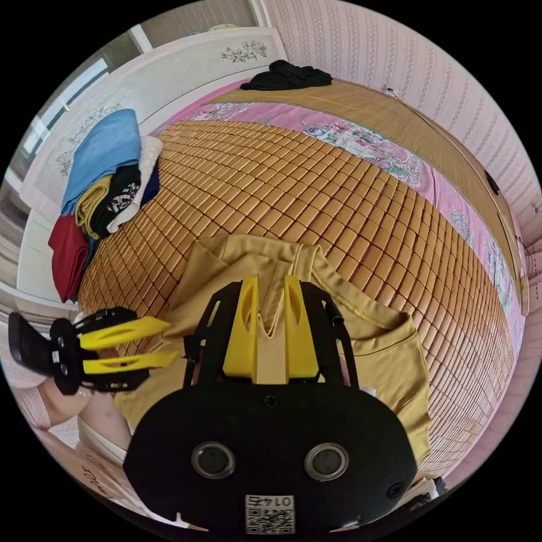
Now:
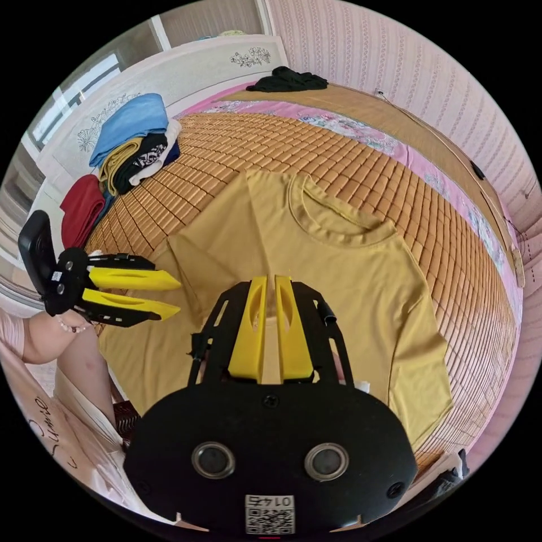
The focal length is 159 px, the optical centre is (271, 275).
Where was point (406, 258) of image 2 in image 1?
[417, 350]
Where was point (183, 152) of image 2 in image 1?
[162, 183]
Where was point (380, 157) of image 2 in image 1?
[406, 193]
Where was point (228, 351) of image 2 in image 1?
on the gripper
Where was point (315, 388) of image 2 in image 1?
on the gripper
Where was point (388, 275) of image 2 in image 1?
[393, 375]
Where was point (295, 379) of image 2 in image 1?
on the gripper
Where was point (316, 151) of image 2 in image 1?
[328, 189]
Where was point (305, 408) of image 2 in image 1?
on the gripper
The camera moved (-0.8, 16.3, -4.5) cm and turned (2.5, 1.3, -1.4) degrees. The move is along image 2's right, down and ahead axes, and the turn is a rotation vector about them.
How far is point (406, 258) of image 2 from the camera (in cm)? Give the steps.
Same point in image 1: (417, 350)
Lens distortion: too large to triangulate
Depth ≈ 21.6 cm
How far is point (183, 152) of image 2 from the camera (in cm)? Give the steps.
Same point in image 1: (162, 183)
Lens distortion: too large to triangulate
Depth ≈ 37.8 cm
